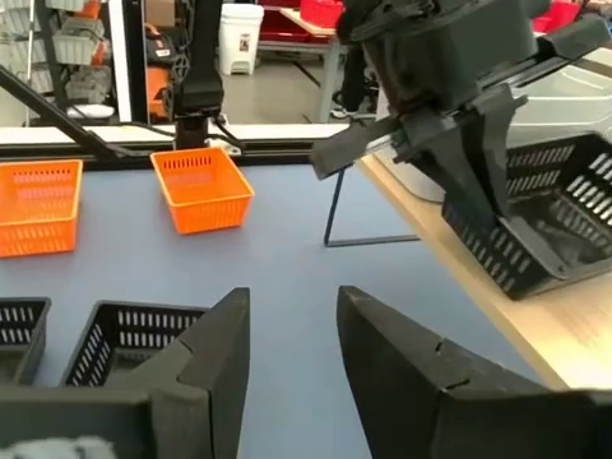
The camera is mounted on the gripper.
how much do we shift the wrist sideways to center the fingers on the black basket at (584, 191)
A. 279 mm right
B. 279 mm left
A.

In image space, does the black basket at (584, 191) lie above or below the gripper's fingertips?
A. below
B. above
B.

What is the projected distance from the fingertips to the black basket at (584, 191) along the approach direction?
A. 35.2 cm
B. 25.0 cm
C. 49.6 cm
B.

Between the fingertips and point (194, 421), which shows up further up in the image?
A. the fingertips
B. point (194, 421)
A.

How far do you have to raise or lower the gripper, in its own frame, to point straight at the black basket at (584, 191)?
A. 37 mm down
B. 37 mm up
A.

